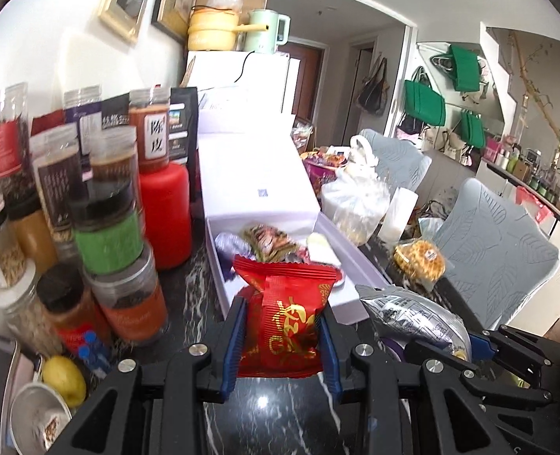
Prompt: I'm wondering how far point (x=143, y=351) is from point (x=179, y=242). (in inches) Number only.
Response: 6.9

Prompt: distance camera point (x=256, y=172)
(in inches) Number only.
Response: 18.6

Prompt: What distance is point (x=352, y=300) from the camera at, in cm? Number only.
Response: 28.3

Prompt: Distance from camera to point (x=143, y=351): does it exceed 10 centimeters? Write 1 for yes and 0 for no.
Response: 1

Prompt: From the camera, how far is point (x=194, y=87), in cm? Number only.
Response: 37.5

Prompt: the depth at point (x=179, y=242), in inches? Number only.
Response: 13.8

